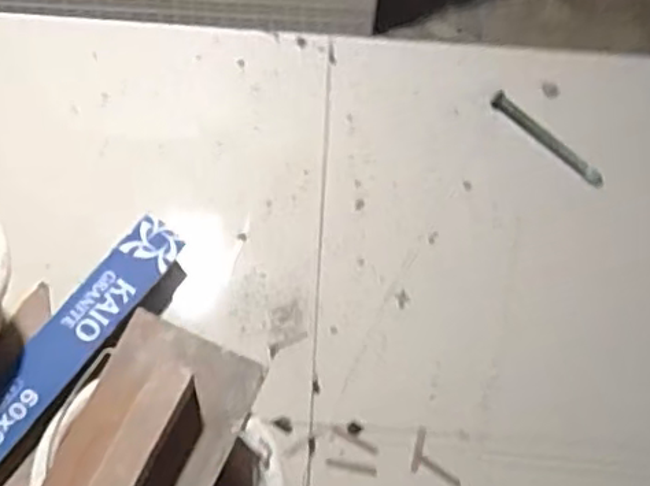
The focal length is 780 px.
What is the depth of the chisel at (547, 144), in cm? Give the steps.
Edge pixels: (492, 95), (601, 187)
Actual size ~ 20.1 cm
Size in pixels = sqrt((601 - 492)**2 + (187 - 95)**2) = 143 px
Distance from the camera = focal length * actual size / size in pixels = 780 * 20.1 / 143 = 109.6 cm
